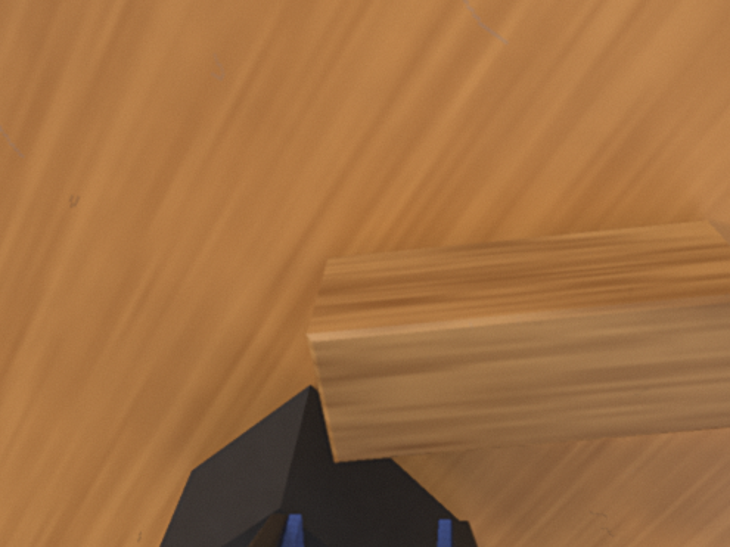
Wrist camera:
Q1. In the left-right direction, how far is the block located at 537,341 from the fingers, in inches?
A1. right by 1.1 inches

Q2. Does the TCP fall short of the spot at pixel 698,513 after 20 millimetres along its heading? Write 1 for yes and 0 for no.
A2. 1

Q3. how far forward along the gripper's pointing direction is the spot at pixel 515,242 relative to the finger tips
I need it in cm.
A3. 3.6 centimetres

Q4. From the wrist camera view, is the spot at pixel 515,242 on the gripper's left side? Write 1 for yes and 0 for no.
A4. 0

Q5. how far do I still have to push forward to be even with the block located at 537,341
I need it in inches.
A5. 0.3 inches

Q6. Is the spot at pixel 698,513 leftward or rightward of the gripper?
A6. right

